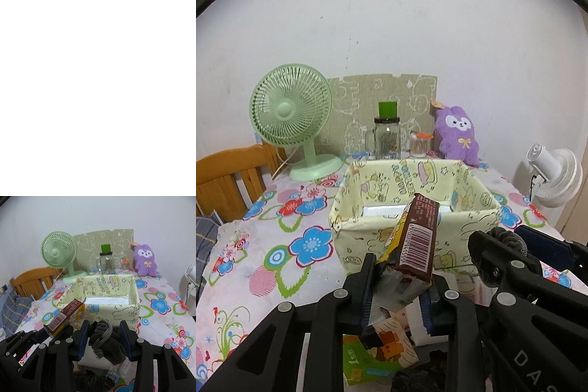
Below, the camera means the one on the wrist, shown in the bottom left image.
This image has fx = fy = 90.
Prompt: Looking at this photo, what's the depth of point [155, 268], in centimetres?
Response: Around 45.1cm.

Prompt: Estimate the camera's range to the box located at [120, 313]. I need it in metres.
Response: Around 0.179m.

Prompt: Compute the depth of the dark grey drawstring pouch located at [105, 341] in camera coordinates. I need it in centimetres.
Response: Around 9.2cm.

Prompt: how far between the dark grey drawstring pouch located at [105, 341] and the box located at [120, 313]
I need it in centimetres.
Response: Around 9.5cm.

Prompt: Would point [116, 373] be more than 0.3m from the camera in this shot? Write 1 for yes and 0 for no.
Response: 0

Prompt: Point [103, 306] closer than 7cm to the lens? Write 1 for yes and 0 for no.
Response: 0

